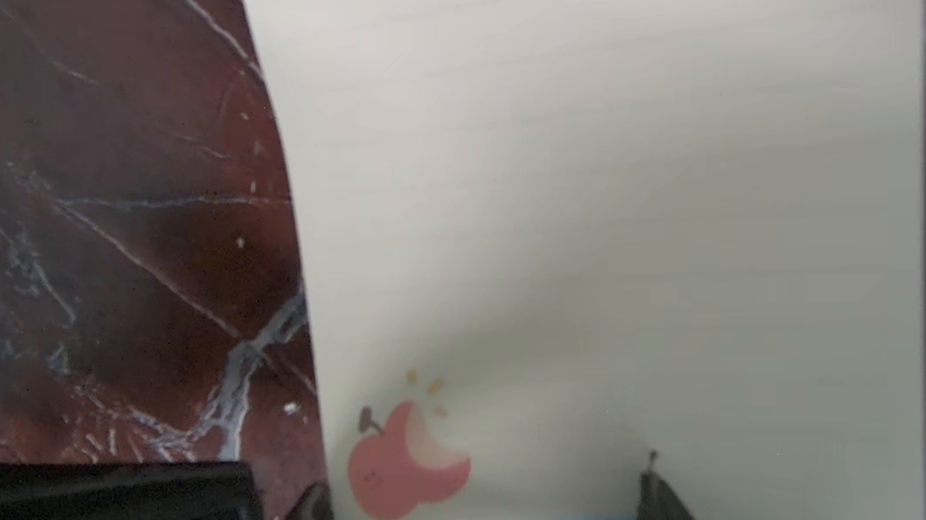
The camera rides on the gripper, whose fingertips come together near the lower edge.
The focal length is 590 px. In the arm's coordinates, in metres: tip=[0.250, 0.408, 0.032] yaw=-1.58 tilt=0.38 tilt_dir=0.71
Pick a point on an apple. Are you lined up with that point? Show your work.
Apple: at (405, 472)
Spot straight below the gripper: (492, 492)
Error right in the picture ~ -0.015 m
Error up in the picture ~ 0.001 m
Picture right, in the arm's axes = (cos(yaw), sin(yaw)) = (cos(-1.58), sin(-1.58)) = (-0.009, -1.000)
Picture up, in the arm's axes = (-sin(yaw), cos(yaw)) = (1.000, -0.009)
Move = error right * picture right + error up * picture up = -0.015 * (-0.009, -1.000) + 0.001 * (1.000, -0.009) = (0.001, 0.015) m
Goal = tip + move = (0.250, 0.408) + (0.001, 0.015) = (0.251, 0.423) m
Length of the move = sqrt(0.001**2 + 0.015**2) = 0.015 m
Lined up (within 0.02 m)? 0.015 < 0.02, so yes
